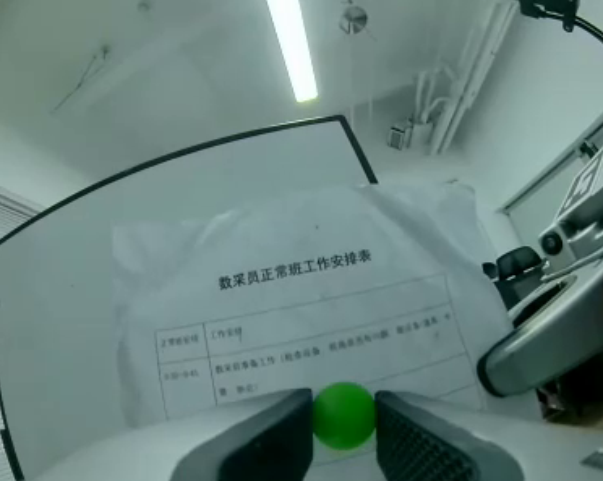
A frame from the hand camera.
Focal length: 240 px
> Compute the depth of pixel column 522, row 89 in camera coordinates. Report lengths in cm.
Around 163.6 centimeters.
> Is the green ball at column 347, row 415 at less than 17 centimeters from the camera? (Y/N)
Y.
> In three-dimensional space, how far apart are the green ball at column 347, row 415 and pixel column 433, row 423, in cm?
approx 5.1 centimeters
